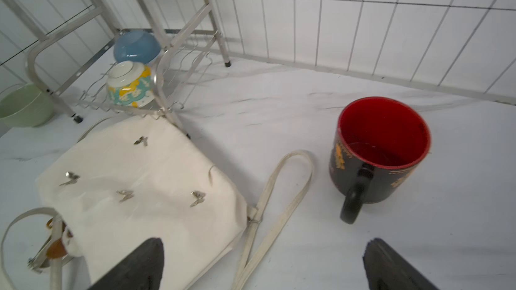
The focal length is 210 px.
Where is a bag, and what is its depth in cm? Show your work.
Location: (141, 189)
Edges: (38, 188), (271, 244)
Size in pixels = sqrt((271 - 38)**2 + (244 - 188)**2) = 240 px
True size ~ 39.0 cm
Distance = focal length * true size / size in pixels = 210 * 39.0 / 240 = 34.1 cm
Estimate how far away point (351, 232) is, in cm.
30.2
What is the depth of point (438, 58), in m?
0.38
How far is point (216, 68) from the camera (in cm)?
56.3
